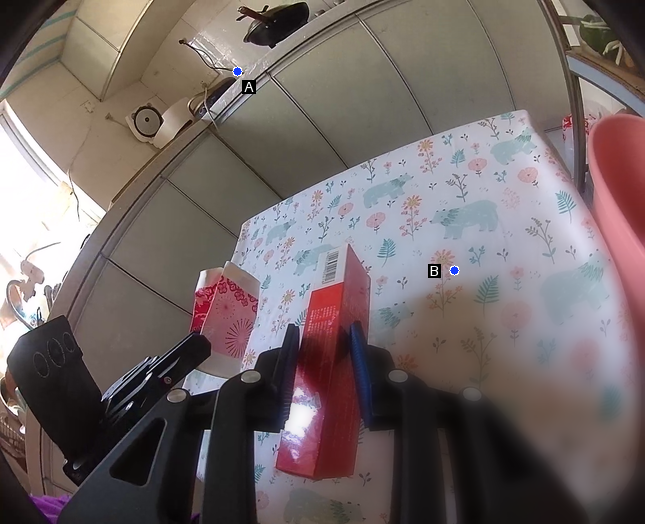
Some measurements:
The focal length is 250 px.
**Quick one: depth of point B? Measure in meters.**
0.18 metres, roughly.

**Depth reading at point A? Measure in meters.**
Its depth is about 1.12 metres.

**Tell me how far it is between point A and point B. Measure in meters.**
My estimate is 1.65 metres.

